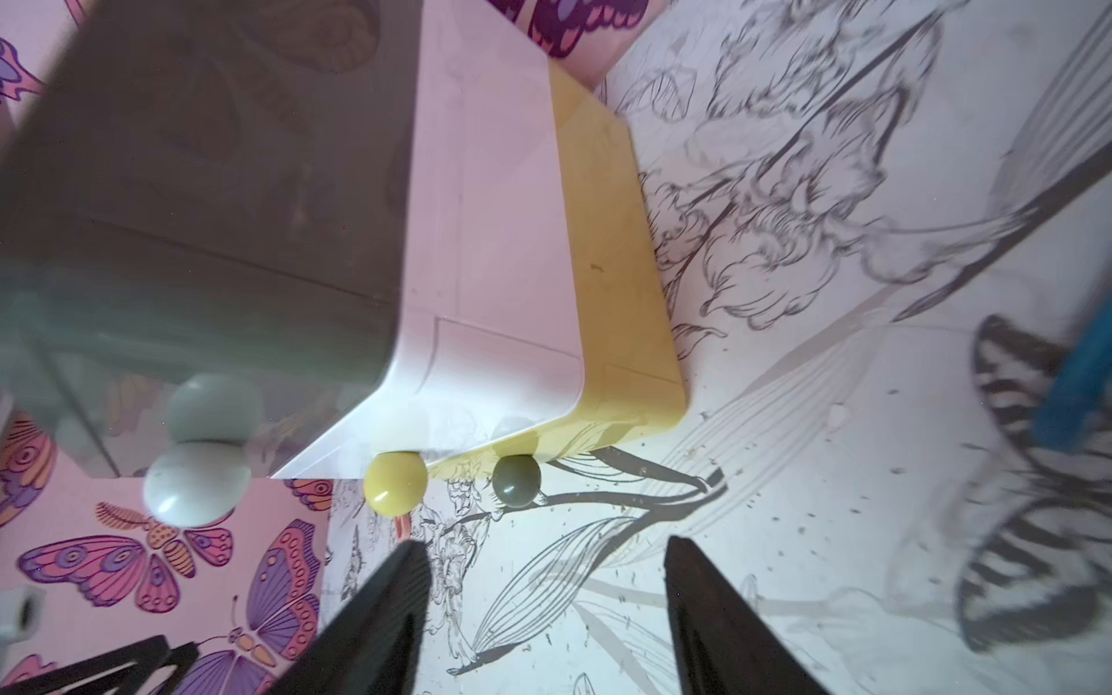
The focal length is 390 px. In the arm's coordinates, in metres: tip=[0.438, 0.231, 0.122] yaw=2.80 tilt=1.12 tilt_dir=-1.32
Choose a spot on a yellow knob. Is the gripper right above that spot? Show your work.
Yellow knob: at (395, 490)
Spot straight below the gripper: (750, 542)
Offset right in the picture ~ -0.107 m
Offset up in the picture ~ 0.018 m
Picture right, in the arm's axes = (cos(yaw), sin(yaw)) = (cos(2.80), sin(2.80)) = (-0.942, 0.335)
Picture up, in the arm's axes = (-sin(yaw), cos(yaw)) = (-0.335, -0.942)
Move = offset right * picture right + offset up * picture up = -0.107 * (-0.942, 0.335) + 0.018 * (-0.335, -0.942) = (0.095, -0.053) m
Target = tip + move = (0.438, 0.231) + (0.095, -0.053) = (0.533, 0.178) m
Distance to move = sqrt(0.095**2 + (-0.053)**2) = 0.109 m
Lined up (within 0.02 m)? 0.109 >= 0.02, so no
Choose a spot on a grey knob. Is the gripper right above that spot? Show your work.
Grey knob: at (516, 479)
Spot straight below the gripper: (750, 542)
Offset right in the picture ~ -0.104 m
Offset up in the picture ~ 0.026 m
Picture right, in the arm's axes = (cos(yaw), sin(yaw)) = (cos(2.80), sin(2.80)) = (-0.942, 0.335)
Picture up, in the arm's axes = (-sin(yaw), cos(yaw)) = (-0.335, -0.942)
Move = offset right * picture right + offset up * picture up = -0.104 * (-0.942, 0.335) + 0.026 * (-0.335, -0.942) = (0.089, -0.059) m
Target = tip + move = (0.438, 0.231) + (0.089, -0.059) = (0.527, 0.172) m
Distance to move = sqrt(0.089**2 + (-0.059)**2) = 0.107 m
Lined up (within 0.02 m)? 0.107 >= 0.02, so no
